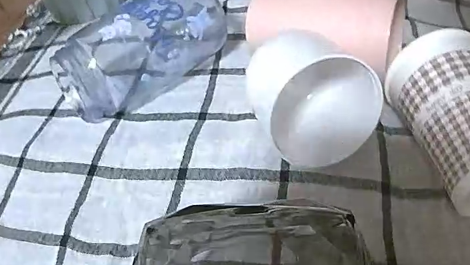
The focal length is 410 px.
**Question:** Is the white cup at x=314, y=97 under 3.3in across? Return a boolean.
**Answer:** True

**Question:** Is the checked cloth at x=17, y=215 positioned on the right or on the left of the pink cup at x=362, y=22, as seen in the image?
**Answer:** Left.

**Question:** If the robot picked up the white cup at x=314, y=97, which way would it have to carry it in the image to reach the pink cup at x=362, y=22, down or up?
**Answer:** Up.

